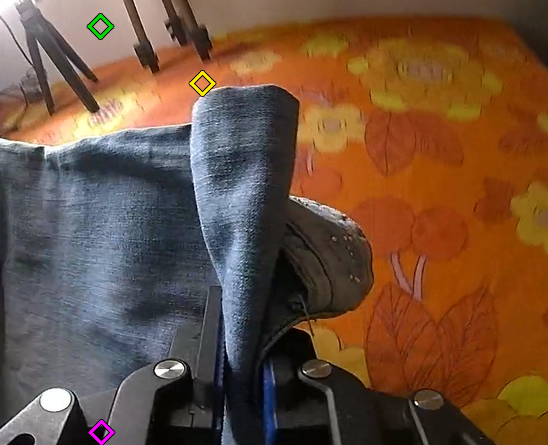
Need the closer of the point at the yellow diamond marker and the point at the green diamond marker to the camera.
the point at the yellow diamond marker

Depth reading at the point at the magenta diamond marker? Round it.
approx. 6 centimetres

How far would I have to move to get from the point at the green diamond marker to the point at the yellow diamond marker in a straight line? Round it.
approx. 27 centimetres

